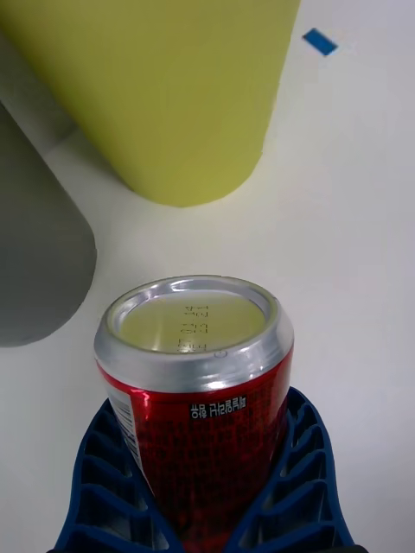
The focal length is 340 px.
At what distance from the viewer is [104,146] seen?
24.1 centimetres

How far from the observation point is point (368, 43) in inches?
13.05

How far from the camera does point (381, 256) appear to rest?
27.9 cm

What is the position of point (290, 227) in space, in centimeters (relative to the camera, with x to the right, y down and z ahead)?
(7.5, -4.5, 30.0)

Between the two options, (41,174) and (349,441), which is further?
(349,441)

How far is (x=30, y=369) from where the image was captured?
29.5 centimetres

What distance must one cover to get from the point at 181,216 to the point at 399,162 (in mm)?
199

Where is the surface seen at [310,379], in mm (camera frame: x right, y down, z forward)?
(80, 78, 260)

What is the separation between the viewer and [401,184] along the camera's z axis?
0.292 meters

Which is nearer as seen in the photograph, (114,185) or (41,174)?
(41,174)

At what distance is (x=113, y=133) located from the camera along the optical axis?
21.1 cm

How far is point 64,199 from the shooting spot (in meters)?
0.253

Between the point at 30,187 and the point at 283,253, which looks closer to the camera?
the point at 30,187

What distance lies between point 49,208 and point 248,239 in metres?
0.162

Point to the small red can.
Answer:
(204,392)

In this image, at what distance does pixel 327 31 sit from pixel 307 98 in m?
0.079

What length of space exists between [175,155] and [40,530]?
299 mm

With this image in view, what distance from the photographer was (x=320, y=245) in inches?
11.49
